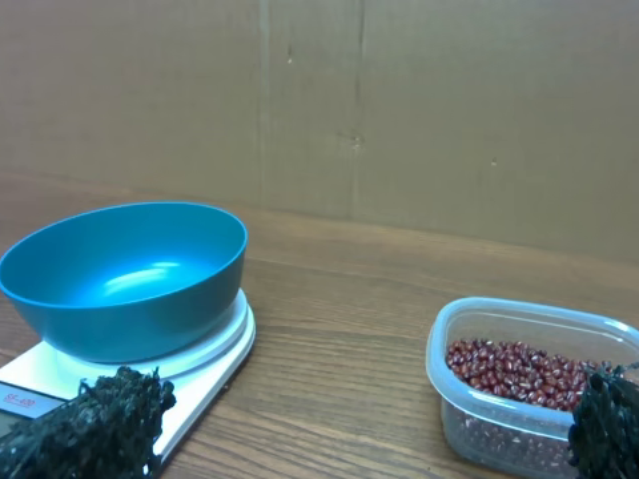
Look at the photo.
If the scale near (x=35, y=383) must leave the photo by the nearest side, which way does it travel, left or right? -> Left.
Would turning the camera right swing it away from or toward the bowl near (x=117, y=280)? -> Away from.
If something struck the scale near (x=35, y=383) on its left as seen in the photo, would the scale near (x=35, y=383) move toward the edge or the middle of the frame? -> The middle.
